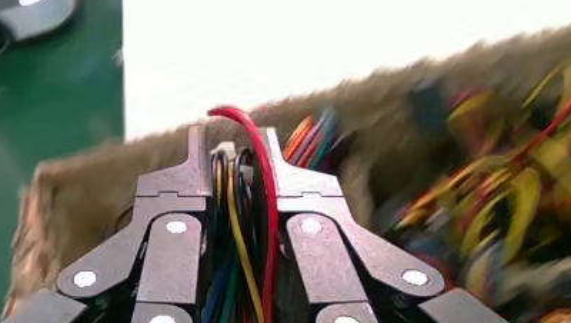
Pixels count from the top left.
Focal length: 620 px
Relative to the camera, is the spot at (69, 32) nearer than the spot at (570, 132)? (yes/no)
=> no
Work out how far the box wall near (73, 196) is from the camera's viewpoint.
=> 30.9 cm
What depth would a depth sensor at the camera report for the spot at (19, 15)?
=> 186.6 cm
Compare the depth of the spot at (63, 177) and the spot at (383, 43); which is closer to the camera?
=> the spot at (63, 177)
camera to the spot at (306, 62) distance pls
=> 70.3 cm
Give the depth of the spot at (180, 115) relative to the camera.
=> 69.2 cm
